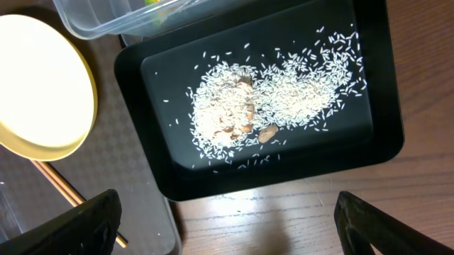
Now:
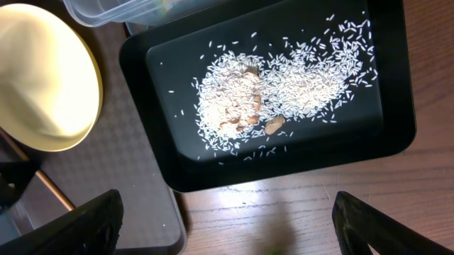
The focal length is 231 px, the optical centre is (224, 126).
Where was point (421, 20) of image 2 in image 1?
[406, 32]
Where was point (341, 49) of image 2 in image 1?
[331, 59]
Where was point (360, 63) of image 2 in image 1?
[349, 73]
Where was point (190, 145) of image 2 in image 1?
[185, 153]
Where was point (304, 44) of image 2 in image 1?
[296, 55]
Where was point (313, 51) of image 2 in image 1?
[304, 61]
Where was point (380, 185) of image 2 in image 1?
[372, 192]
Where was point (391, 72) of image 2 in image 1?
[380, 82]
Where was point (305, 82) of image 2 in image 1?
[297, 91]
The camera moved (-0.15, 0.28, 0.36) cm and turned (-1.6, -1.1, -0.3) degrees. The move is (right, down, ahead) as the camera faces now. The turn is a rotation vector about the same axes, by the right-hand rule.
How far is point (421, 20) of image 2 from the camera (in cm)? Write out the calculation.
In image 1: (406, 32)
Lens distortion: small
With the camera's turn undone = (406, 32) rotated by (1.6, 1.1, 0.3) degrees = (416, 24)
Shift in x = 416 - 421 = -5 px, too small to triangulate
Depth by eye ≈ 22.4 cm
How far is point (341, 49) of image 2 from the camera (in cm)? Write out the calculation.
In image 1: (331, 59)
Lens distortion: small
With the camera's turn undone = (331, 59) rotated by (1.6, 1.1, 0.3) degrees = (338, 52)
Shift in x = 338 - 341 = -3 px, too small to triangulate
Depth by eye ≈ 24.0 cm
